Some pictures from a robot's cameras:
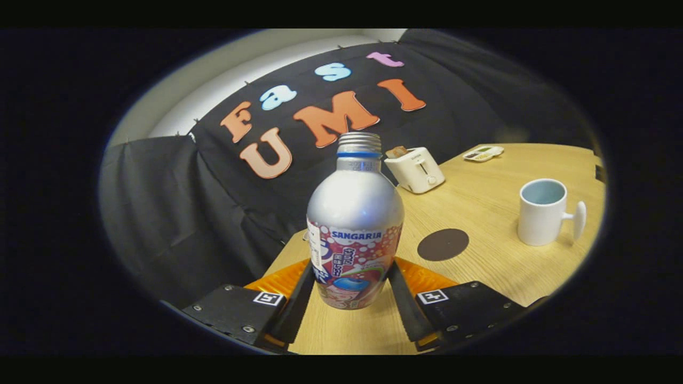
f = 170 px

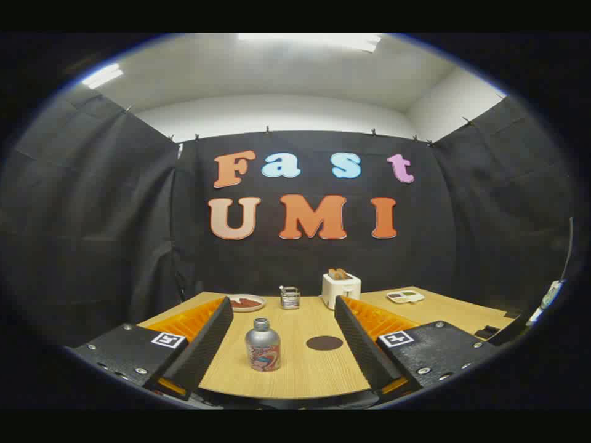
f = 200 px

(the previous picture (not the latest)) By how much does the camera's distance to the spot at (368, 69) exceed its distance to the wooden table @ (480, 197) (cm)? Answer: 34.9 centimeters
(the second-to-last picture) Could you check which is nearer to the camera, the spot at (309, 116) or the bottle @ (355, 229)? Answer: the bottle @ (355, 229)
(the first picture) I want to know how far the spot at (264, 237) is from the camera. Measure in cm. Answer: 100.4 centimeters
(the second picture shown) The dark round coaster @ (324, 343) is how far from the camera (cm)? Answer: 46.6 centimeters
